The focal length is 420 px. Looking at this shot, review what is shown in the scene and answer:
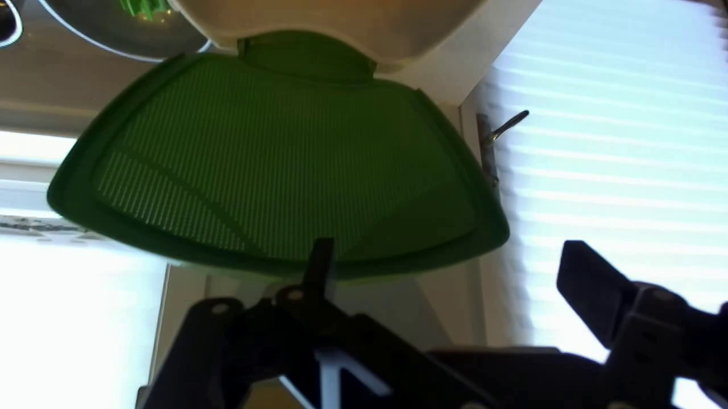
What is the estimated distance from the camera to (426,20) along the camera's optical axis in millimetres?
334

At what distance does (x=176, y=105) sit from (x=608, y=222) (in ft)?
3.026

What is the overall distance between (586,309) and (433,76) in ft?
2.249

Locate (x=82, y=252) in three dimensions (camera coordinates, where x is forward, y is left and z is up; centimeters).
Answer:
(66.1, 44.8, -7.3)

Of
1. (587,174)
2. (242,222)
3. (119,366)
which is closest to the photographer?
(242,222)

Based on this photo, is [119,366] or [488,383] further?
[119,366]

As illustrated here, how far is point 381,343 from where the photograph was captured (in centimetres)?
8.8

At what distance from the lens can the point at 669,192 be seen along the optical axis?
1.000 metres

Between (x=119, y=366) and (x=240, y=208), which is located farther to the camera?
(x=119, y=366)

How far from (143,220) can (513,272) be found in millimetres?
716

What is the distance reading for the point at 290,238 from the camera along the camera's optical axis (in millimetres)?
262

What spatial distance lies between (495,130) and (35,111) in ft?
2.746

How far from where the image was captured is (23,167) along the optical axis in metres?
0.682

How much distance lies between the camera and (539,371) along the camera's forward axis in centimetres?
8.9

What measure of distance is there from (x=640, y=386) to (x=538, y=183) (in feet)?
2.977

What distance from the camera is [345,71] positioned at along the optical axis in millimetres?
348

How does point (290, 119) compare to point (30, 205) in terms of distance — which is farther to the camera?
point (30, 205)

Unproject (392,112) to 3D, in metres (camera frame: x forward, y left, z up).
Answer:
(0.342, -0.022, 0.077)

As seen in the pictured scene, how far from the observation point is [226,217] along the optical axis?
260 mm

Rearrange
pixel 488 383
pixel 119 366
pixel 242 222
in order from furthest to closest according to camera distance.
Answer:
pixel 119 366
pixel 242 222
pixel 488 383

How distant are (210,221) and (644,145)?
44.25 inches

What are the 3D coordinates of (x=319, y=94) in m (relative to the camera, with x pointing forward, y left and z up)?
(0.334, 0.038, 0.090)

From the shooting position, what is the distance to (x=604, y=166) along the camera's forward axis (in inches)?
38.65
